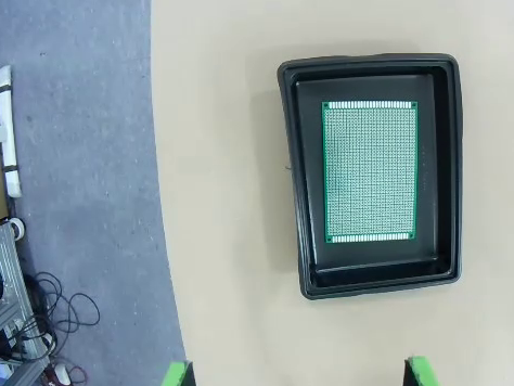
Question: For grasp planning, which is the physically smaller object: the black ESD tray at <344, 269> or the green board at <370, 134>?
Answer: the green board

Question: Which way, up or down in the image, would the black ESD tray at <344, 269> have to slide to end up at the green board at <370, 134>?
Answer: up

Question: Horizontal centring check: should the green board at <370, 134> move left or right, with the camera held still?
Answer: left

